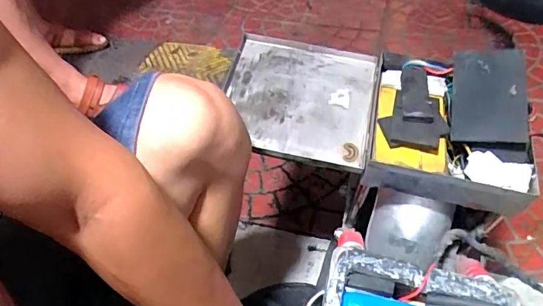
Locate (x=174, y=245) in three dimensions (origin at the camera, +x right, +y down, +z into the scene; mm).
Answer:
(-75, 72, 340)

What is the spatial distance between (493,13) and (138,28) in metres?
1.096

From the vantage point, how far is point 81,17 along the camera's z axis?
177.3cm

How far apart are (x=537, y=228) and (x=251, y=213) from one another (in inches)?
21.49

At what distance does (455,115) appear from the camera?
54.5cm

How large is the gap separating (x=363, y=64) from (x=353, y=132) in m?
0.120

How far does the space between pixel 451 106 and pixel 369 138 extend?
0.120 meters

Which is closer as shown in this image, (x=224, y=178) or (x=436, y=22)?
(x=224, y=178)

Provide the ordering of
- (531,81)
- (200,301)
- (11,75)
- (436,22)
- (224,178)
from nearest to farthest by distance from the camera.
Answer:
(11,75) < (200,301) < (224,178) < (531,81) < (436,22)

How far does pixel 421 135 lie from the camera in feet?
1.697

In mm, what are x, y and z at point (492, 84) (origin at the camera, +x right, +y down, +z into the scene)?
(266, -82, 528)

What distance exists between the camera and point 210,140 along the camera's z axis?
398mm

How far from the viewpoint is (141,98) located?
391 mm

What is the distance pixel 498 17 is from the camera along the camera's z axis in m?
1.334

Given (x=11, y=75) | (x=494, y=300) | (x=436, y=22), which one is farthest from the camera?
(x=436, y=22)

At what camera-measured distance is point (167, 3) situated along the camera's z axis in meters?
1.497

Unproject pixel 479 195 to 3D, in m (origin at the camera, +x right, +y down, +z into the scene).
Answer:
(0.240, 0.048, 0.506)

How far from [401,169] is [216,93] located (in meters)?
0.232

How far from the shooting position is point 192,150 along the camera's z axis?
1.274 feet

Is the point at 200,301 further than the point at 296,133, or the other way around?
the point at 296,133

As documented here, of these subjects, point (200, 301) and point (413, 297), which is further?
point (413, 297)

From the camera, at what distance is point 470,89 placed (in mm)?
544

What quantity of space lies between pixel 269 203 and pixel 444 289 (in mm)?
434
